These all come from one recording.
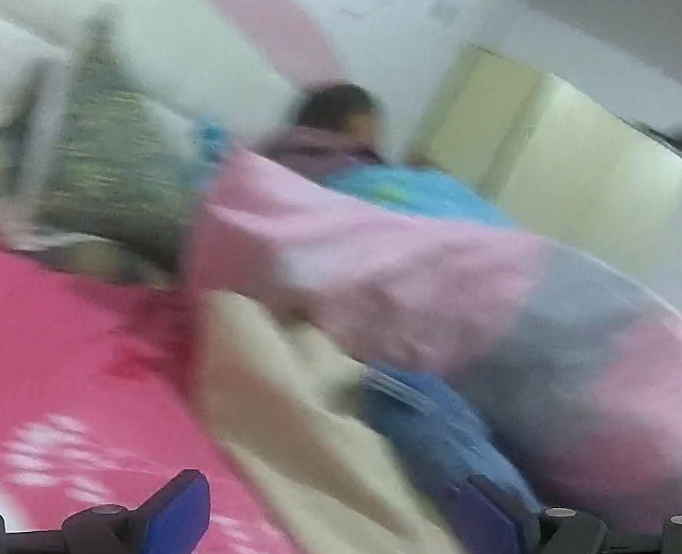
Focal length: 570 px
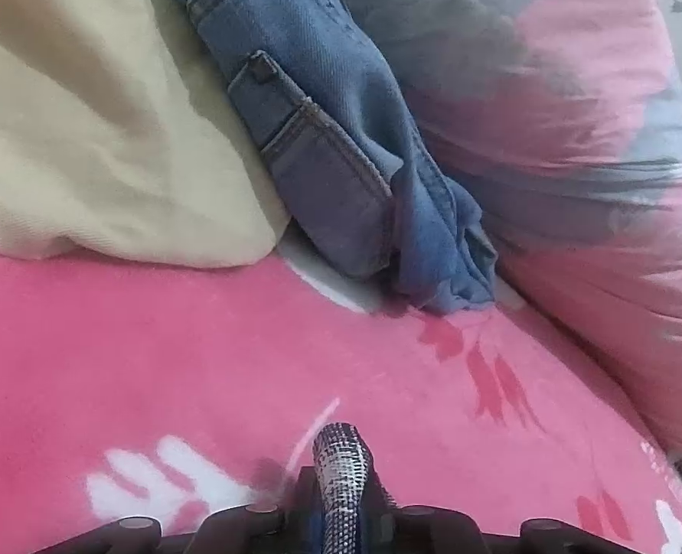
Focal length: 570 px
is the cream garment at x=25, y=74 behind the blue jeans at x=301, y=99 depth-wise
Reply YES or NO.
NO
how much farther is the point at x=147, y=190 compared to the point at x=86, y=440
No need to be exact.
60 mm
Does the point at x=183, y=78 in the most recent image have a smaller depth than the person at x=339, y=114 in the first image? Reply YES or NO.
YES
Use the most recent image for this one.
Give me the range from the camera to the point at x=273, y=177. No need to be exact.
225 mm
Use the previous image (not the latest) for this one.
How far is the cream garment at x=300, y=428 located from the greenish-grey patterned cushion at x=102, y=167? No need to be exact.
343 mm
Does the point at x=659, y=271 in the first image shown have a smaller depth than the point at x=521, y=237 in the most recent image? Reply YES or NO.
NO
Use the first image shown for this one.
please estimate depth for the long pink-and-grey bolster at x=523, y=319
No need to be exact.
563 mm
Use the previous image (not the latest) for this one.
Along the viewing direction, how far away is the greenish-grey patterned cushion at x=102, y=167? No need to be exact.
543 mm
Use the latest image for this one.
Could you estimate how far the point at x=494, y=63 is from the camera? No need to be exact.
386 mm
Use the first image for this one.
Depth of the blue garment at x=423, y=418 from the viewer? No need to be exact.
417 mm
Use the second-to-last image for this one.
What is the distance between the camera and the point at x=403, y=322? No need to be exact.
556 mm
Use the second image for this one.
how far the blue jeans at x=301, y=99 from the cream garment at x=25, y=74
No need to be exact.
96 mm
